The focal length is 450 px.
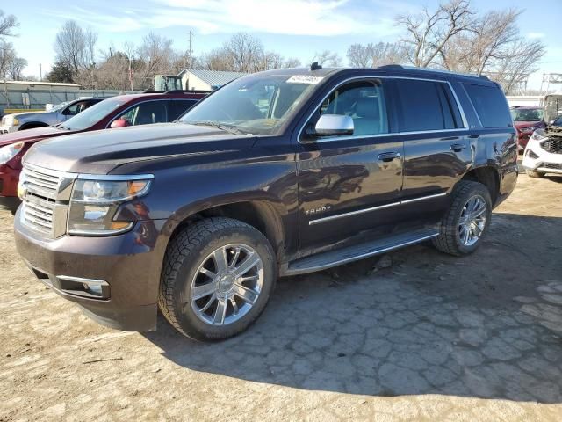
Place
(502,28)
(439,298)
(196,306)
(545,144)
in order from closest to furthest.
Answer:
(196,306) < (439,298) < (545,144) < (502,28)

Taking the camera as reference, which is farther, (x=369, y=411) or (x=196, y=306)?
(x=196, y=306)

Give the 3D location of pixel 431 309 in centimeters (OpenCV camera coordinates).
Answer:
(127, 83, 377)

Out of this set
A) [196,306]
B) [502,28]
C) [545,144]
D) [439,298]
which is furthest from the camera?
[502,28]

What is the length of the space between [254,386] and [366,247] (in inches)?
68.3

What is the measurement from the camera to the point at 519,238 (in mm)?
5902

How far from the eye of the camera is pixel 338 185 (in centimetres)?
361

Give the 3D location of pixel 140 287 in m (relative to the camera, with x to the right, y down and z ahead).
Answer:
(-0.85, 0.46, 2.73)

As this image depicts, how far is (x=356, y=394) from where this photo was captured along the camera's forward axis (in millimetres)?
2686

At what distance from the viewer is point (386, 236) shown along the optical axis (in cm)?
425

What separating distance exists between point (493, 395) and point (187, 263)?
204cm

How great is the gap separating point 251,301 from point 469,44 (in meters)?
45.3

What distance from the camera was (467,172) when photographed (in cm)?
496

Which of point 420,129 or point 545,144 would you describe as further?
point 545,144

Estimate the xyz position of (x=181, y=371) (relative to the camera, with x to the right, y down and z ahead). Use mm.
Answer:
(-644, 1035, 2896)

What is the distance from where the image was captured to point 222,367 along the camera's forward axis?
2.93 metres

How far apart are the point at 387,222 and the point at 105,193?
2.55 metres

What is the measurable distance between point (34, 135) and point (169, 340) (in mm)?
4457

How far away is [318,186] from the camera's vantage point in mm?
3480

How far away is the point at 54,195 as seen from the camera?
2.78m

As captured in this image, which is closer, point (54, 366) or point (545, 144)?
point (54, 366)

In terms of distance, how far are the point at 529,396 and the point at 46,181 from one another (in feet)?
10.7

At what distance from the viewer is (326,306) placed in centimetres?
380
